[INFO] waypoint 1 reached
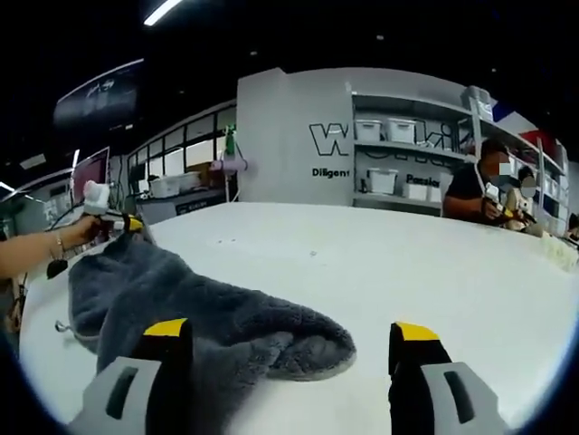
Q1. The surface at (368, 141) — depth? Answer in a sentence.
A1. The depth of the surface at (368, 141) is 1.63m.

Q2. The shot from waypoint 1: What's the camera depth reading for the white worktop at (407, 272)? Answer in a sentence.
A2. The white worktop at (407, 272) is at a depth of 0.29m.

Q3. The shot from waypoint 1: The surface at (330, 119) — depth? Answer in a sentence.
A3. The surface at (330, 119) lies at roughly 2.23m from the camera.

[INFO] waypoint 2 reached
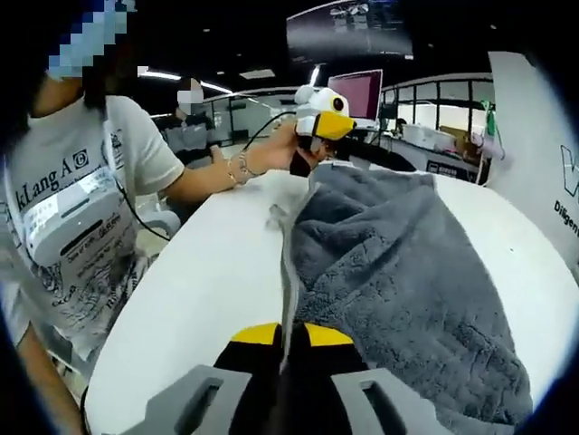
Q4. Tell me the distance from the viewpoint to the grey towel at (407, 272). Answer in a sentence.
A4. The grey towel at (407, 272) has a depth from the camera of 0.16m.

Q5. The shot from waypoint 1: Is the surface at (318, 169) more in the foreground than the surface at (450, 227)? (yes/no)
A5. no

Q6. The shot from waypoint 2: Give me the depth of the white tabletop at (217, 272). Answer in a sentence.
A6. The distance between the lens and the white tabletop at (217, 272) is 0.18m.

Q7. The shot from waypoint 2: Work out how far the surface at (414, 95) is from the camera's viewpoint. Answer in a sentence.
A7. The camera's distance to the surface at (414, 95) comes out to 3.18m.

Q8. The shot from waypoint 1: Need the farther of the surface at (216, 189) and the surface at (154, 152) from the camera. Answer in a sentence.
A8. Ranking the surface at (216, 189) and the surface at (154, 152) by depth, the farther comes out as the surface at (154, 152).

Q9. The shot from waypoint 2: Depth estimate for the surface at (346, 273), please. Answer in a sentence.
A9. The depth at the surface at (346, 273) is 0.15m.

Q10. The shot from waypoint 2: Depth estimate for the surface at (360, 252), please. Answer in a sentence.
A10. The image puts the surface at (360, 252) at a depth of 0.16m.

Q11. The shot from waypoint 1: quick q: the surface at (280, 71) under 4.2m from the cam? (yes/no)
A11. yes

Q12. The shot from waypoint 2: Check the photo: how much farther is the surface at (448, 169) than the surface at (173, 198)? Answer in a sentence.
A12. How much farther the surface at (448, 169) is than the surface at (173, 198) from the camera: 1.18m.

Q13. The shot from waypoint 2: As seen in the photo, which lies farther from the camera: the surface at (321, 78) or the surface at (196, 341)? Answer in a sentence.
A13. Of the pair the surface at (321, 78) and the surface at (196, 341), the one farther out is the surface at (321, 78).

